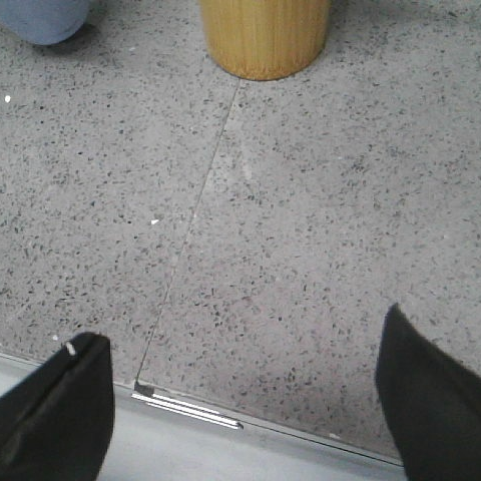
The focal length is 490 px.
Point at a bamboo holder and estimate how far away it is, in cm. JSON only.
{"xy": [259, 39], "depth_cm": 28.5}
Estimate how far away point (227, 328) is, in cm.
25.0
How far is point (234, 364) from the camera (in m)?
0.24
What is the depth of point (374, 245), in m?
0.26
